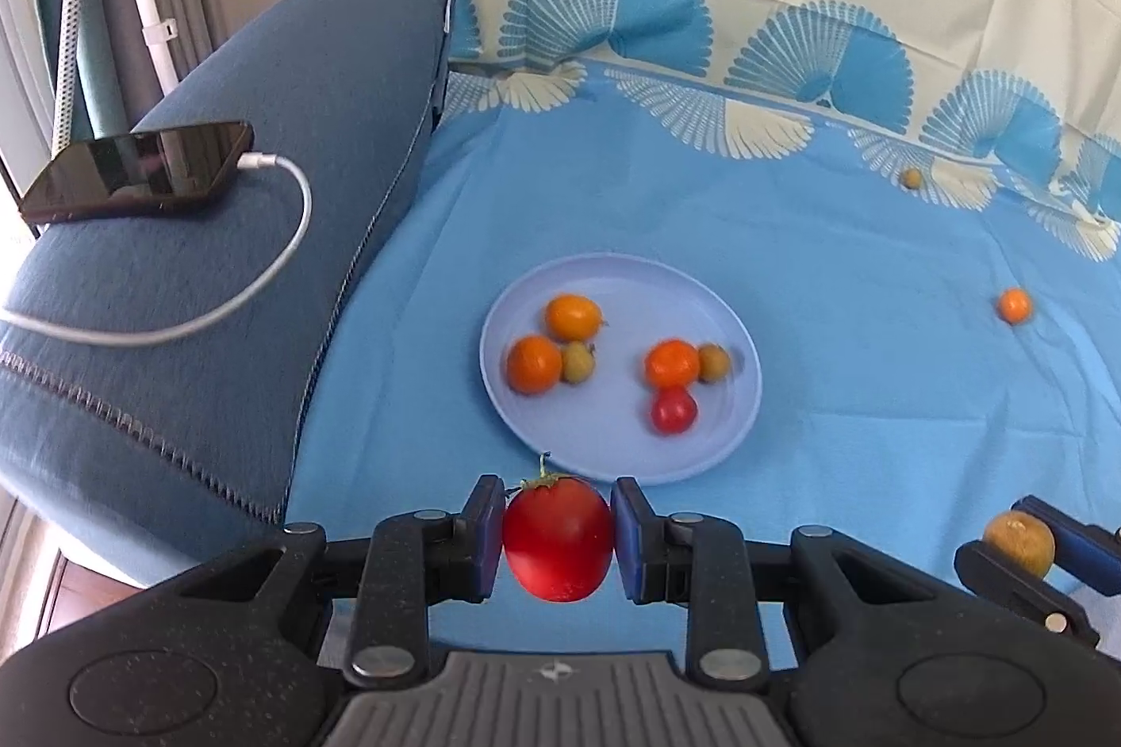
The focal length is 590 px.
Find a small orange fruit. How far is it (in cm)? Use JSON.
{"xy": [535, 363], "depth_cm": 36.8}
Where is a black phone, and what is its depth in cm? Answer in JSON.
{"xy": [165, 170], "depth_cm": 25.8}
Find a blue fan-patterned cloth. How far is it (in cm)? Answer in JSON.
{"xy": [910, 413], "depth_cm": 40.0}
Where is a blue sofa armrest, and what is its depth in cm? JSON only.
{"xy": [161, 456], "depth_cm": 20.6}
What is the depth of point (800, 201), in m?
0.551
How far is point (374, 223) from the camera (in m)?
0.433
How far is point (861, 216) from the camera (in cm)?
54.7
